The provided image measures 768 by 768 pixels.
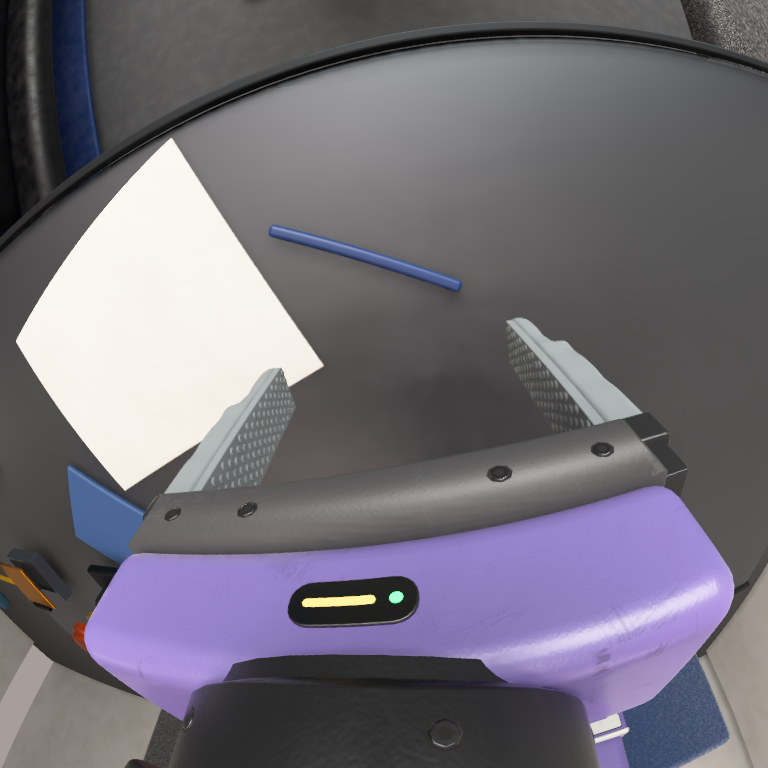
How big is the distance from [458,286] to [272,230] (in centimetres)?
17.1

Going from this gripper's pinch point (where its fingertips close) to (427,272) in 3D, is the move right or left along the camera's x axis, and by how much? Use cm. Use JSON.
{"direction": "right", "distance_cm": 3.2}

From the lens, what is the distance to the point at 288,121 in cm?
27.7

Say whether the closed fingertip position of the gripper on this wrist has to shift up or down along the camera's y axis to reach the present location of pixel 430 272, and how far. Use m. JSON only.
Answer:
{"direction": "up", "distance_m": 0.088}

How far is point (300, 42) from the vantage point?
772mm

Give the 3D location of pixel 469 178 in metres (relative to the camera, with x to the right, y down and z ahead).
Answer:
(0.074, -0.177, 0.295)

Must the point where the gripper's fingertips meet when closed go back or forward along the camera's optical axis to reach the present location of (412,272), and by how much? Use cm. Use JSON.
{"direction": "forward", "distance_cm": 13.8}

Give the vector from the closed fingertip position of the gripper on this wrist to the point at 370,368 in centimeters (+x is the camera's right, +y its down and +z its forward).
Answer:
(-1.9, -0.6, 18.8)

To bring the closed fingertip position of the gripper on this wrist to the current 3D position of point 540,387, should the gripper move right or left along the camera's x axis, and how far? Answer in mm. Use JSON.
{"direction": "right", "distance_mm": 51}

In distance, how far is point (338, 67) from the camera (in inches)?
10.05

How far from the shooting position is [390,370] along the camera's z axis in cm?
37.3

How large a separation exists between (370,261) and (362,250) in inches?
0.47

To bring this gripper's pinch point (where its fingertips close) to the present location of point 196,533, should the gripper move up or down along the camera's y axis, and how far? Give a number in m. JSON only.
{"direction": "down", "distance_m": 0.039}

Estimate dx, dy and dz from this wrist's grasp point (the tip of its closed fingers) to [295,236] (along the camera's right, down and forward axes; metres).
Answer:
(-0.083, -0.120, 0.127)

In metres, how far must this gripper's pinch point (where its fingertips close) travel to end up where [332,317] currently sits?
0.184

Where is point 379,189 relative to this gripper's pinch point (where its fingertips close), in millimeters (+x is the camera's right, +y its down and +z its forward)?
(-10, -158, 118)

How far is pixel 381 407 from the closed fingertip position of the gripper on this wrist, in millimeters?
208

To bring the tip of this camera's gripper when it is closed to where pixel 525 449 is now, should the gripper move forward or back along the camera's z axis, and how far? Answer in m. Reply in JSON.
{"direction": "back", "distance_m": 0.115}

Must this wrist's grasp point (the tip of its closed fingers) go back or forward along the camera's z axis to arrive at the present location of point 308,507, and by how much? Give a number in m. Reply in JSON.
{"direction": "back", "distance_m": 0.115}
